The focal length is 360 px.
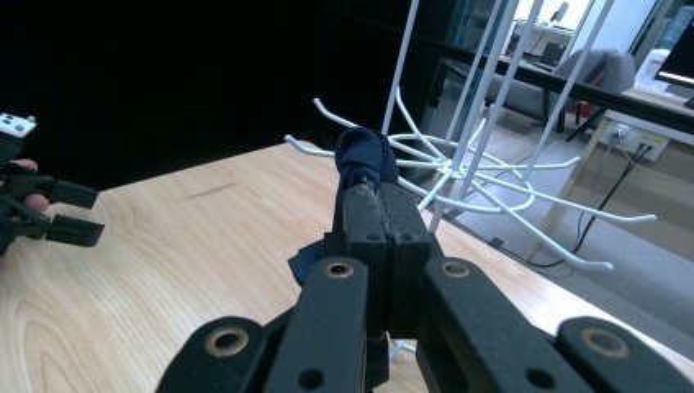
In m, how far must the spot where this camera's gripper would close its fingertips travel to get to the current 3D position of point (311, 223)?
0.38

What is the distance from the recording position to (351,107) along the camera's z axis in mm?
1501

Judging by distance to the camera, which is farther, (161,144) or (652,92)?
(652,92)

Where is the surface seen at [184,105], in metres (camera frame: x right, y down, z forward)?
(-0.503, -0.281, 1.102)

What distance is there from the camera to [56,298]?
1.069ft

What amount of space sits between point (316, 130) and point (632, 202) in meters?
1.21

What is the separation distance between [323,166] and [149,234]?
0.977 ft

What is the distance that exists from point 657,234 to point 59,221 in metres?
1.62

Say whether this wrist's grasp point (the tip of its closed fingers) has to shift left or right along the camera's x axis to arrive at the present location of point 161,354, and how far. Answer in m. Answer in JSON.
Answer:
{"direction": "left", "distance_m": 0.165}

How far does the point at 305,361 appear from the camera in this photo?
49mm

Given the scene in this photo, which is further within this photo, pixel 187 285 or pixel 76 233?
pixel 187 285

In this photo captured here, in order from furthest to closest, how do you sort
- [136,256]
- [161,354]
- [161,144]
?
1. [161,144]
2. [136,256]
3. [161,354]

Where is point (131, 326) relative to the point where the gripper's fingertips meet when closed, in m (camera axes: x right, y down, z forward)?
(-0.200, 0.110, 0.203)

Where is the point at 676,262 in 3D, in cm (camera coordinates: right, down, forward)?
(163.1, 32.9, 174.4)

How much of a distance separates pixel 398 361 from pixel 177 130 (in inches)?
41.28

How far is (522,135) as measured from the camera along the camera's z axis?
303.5cm

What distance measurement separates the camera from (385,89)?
1.38 meters

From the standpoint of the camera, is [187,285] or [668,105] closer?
[187,285]

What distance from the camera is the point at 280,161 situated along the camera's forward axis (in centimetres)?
61.3

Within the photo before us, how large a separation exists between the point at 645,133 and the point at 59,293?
148.1cm

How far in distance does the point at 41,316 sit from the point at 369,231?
36.7 centimetres

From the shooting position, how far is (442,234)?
50.9 cm

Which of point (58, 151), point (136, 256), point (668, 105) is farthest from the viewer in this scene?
point (668, 105)

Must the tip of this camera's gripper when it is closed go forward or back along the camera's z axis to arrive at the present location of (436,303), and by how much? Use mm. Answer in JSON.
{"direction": "back", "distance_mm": 46}

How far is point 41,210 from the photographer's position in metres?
0.35

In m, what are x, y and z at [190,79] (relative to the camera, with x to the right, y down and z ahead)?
(-0.472, -0.355, 1.077)

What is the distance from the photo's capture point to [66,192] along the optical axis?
1.259 ft
